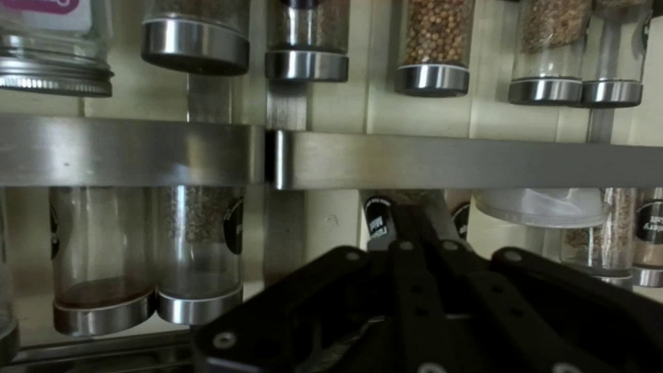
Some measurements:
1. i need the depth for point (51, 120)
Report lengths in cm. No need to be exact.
13 cm
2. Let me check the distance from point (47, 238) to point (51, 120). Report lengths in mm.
109 mm
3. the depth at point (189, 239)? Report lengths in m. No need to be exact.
0.19 m
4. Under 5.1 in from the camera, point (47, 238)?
no
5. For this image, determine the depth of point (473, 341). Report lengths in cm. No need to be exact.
9 cm
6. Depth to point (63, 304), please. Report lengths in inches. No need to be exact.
7 in
